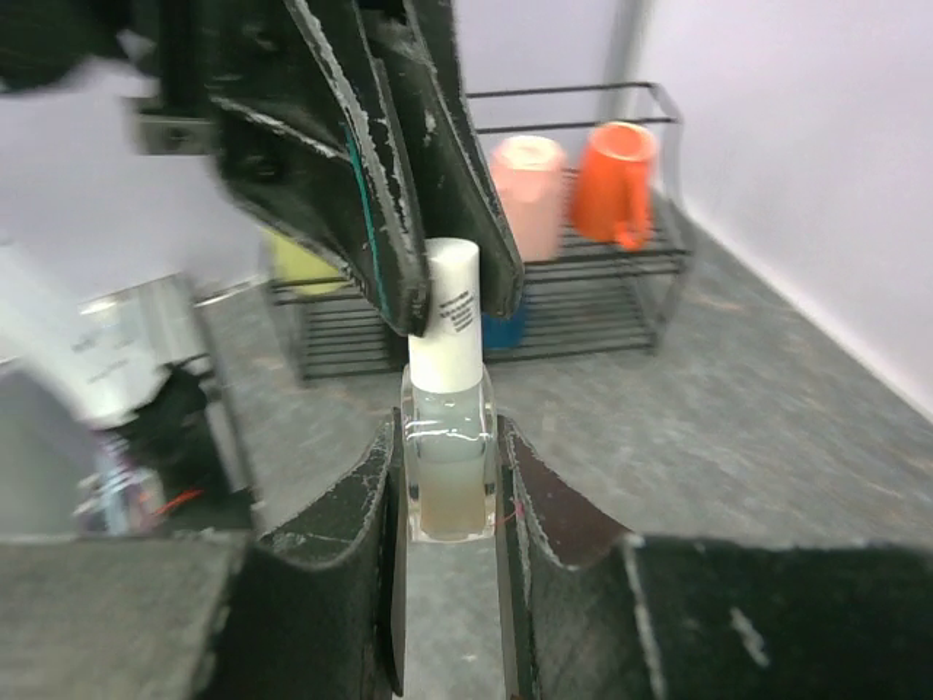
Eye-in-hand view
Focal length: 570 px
Input: what length is the bottle at (448, 409)
Tell me briefly.
Output: Approximately 65 millimetres.
Input: Measure the orange mug at (610, 210) for me, longest side. Answer in a sentence.
Output: I'd say 120 millimetres.
Input: Looking at the orange mug at (610, 210), how wide is it? Answer in a sentence.
Output: It's about 73 millimetres across.
Input: Hey, how wide's the bottle at (448, 409)? Tell me briefly.
Output: About 20 millimetres, judging by the image.
Input: How far does the white cap at (445, 358) lie from the point of view of this shot? Tell me briefly.
Output: 120 millimetres, roughly.
